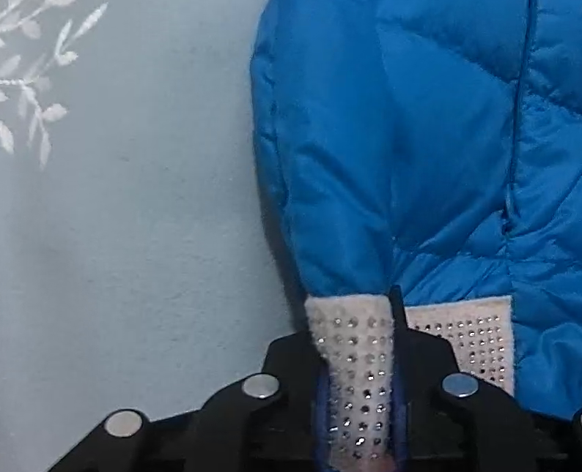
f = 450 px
distance camera the surface at (289, 470)
(in cm)
6.8
How far would I have to move to get from the surface at (289, 470) to the surface at (133, 167) in a straight line? (in cm)
9.0
Q: distance between the surface at (110, 199) and the surface at (144, 121)? (in cm)
2.4
Quick check: how far is the surface at (304, 45) from the surface at (267, 324)? (in cm)
7.7
Is the surface at (267, 324) further back in the scene than the surface at (304, 45)? Answer yes or no.
yes
